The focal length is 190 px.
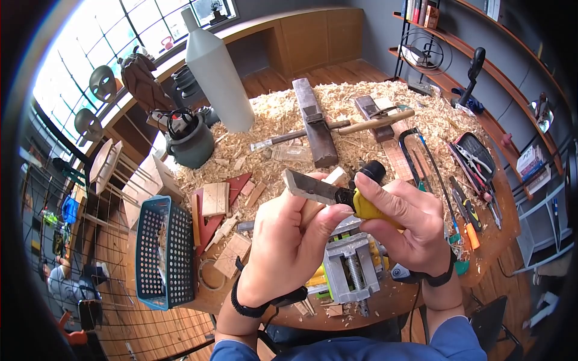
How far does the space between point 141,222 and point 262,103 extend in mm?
562

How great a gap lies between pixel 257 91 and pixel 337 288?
216.4 cm

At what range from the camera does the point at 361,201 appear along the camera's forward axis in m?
0.158

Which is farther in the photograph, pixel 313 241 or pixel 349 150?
pixel 349 150

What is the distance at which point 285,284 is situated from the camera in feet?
0.508

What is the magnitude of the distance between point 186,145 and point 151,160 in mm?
190

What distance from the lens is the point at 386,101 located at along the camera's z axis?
573mm

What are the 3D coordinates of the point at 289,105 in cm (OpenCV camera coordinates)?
(-3.3, -27.4, 58.2)

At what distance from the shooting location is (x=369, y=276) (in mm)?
282

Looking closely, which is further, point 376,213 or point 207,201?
point 207,201

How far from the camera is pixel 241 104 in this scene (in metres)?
0.503

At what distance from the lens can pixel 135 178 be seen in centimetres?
44.1

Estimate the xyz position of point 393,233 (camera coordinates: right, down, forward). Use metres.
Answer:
(0.094, 0.047, 0.162)

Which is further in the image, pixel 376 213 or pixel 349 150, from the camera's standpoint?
pixel 349 150

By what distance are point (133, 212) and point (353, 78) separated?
2359 mm

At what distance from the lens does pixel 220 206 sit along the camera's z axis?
45.3 centimetres

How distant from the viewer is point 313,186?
0.146m

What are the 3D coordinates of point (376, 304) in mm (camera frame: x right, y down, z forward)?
(180, 275, 337)

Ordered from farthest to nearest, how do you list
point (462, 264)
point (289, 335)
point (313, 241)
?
1. point (289, 335)
2. point (462, 264)
3. point (313, 241)

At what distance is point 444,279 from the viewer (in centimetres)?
16.9

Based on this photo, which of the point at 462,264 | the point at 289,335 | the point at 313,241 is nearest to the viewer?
the point at 313,241

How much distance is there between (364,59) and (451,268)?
265.6 centimetres

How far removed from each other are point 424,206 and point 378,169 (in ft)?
0.857
